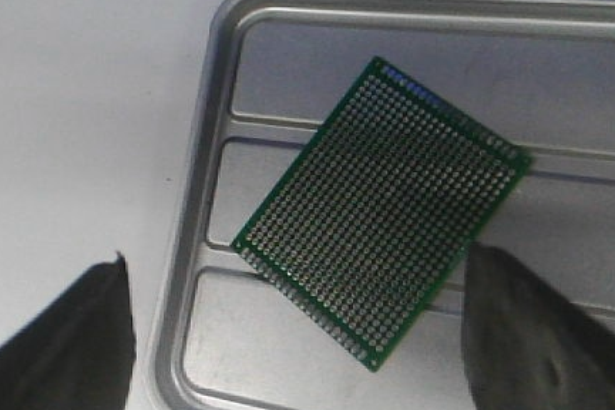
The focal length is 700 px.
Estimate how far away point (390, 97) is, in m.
0.232
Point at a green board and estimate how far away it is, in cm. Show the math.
Pixel: (380, 204)
Edges: (302, 309), (456, 108)
Size in pixels = √((456 − 302)² + (309 − 108)²) = 253 px
True size ≈ 8.1 cm
Distance = focal length × true size ÷ size in pixels = 700 × 8.1 ÷ 253 = 22.4 cm
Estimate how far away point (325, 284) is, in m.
0.222
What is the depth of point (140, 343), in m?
0.235
